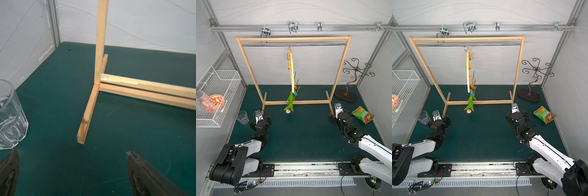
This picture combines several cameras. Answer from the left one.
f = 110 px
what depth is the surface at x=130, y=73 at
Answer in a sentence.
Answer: From where the picture was taken, the surface at x=130, y=73 is about 335 millimetres away.
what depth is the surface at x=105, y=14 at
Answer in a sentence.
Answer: From where the picture was taken, the surface at x=105, y=14 is about 151 millimetres away.
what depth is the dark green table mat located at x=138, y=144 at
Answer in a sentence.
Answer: From where the picture was taken, the dark green table mat located at x=138, y=144 is about 204 millimetres away.
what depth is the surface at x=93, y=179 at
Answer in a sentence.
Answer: From where the picture was taken, the surface at x=93, y=179 is about 161 millimetres away.
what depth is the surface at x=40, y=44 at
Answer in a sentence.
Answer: From where the picture was taken, the surface at x=40, y=44 is about 381 millimetres away.
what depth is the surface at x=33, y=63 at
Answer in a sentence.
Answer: From where the picture was taken, the surface at x=33, y=63 is about 368 millimetres away.
